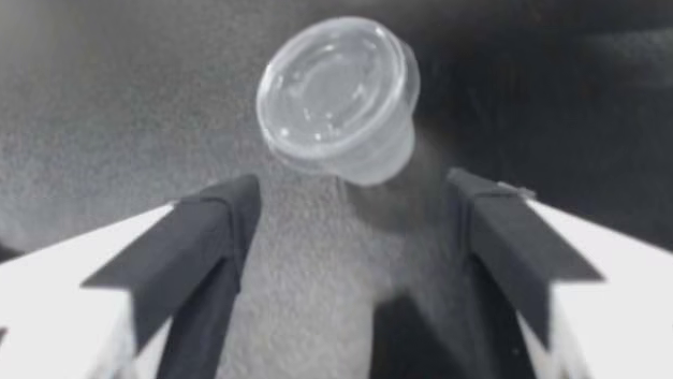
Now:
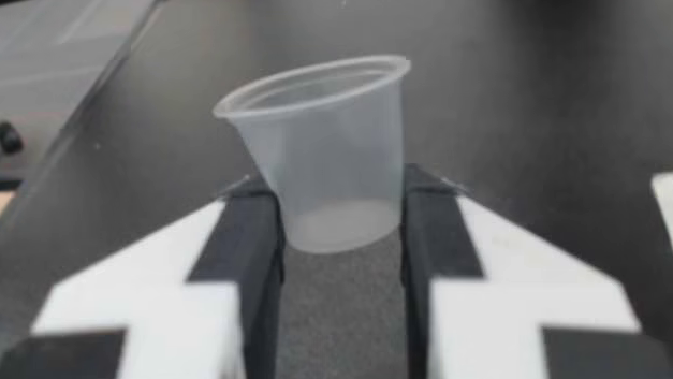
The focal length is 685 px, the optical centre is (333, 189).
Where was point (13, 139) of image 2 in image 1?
out of view
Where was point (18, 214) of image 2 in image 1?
out of view
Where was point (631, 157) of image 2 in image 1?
out of view
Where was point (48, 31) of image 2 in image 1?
out of view
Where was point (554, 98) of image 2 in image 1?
out of view
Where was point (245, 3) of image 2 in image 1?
out of view
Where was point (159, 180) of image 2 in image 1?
[113, 1]
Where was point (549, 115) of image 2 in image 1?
out of view
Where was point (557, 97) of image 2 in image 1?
out of view
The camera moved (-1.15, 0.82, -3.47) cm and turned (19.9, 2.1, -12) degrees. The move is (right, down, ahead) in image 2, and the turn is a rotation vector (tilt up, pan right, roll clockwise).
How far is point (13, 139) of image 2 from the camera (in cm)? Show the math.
In image 1: out of view, so can't triangulate
Depth ≈ 204.5 cm
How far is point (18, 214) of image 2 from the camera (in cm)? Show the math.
In image 1: out of view, so can't triangulate
Depth ≈ 35.9 cm
